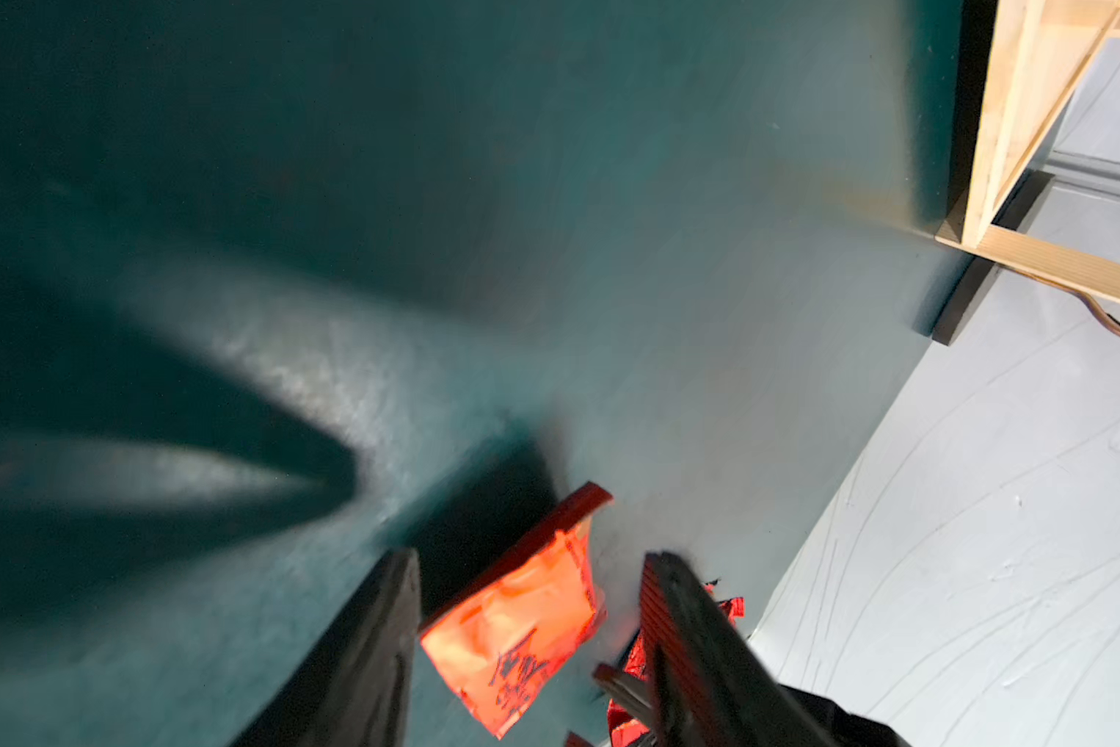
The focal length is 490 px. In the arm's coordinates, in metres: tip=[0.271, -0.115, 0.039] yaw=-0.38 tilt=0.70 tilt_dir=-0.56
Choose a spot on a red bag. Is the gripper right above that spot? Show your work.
Red bag: pixel (528, 612)
Where the gripper would land: (451, 476)
Offset right in the image ≈ 0.008 m
Offset up in the image ≈ -0.041 m
Image right, in the arm's axes = (cos(yaw), sin(yaw)) = (cos(-0.38), sin(-0.38)) = (0.929, -0.371)
Image up, in the arm's axes = (-sin(yaw), cos(yaw)) = (0.371, 0.929)
Move = offset right · image right + offset up · image up = 0.008 · (0.929, -0.371) + (-0.041) · (0.371, 0.929) = (-0.008, -0.041) m
Goal = tip + move = (0.271, -0.115) + (-0.008, -0.041) = (0.263, -0.156) m
Distance to move = √((-0.008)² + (-0.041)²) = 0.042 m
Lined up (within 0.02 m)? 0.042 ≥ 0.02, so no
